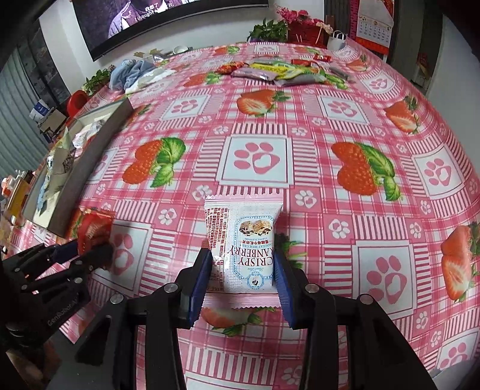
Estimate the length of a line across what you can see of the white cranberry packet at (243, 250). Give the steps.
Real span: about 3.9 cm
Edge pixels: (211, 250), (273, 250)
Span in pixels = 273 - 211 = 62 px
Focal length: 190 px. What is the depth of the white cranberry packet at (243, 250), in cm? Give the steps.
Distance from the camera = focal length * real span / span in pixels = 190 * 3.9 / 62 = 12.0 cm
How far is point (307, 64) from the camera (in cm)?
30.3
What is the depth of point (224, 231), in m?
0.121
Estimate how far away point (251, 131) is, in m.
0.211
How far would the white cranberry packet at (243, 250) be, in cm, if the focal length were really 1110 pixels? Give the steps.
Distance from the camera = focal length * real span / span in pixels = 1110 * 3.9 / 62 = 69.8 cm
